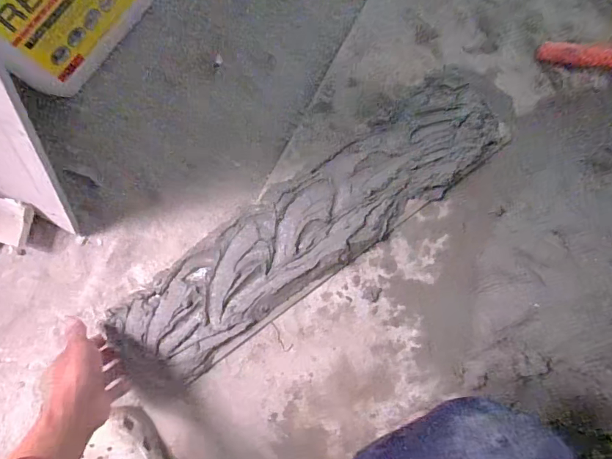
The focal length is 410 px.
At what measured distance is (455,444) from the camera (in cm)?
21.4

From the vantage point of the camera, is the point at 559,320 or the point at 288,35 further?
the point at 288,35

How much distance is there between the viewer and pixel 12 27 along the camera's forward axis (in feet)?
1.34

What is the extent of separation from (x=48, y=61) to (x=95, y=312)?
1.040ft

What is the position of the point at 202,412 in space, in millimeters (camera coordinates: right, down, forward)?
(-136, 241, 547)

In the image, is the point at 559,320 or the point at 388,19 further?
the point at 388,19

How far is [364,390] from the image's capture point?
1.831 feet

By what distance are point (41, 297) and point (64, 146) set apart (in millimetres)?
206

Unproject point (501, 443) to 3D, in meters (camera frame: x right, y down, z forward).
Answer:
(0.101, 0.111, 0.215)

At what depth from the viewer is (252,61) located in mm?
573

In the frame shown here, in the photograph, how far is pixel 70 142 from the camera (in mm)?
548

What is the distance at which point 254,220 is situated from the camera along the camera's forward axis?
53.6 centimetres

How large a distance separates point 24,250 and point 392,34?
58.1cm

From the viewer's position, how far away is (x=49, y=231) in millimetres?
559

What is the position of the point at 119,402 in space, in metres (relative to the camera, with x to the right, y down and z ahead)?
(-0.240, 0.222, 0.532)

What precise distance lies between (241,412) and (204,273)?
193 mm

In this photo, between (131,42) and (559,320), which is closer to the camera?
(559,320)

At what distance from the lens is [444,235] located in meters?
0.56

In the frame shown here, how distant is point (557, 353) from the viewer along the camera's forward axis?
517mm

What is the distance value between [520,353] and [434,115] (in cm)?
32.4

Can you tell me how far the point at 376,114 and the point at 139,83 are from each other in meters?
0.32
